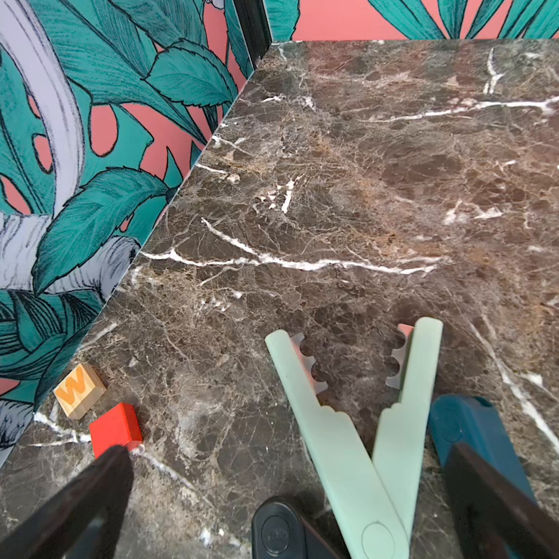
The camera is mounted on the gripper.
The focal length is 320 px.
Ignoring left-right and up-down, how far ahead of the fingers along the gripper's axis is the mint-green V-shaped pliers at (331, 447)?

approx. 7 centimetres

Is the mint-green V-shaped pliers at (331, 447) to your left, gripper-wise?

no

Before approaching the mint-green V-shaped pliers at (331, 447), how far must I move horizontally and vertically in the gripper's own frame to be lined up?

right: 3 centimetres, then down: 8 centimetres

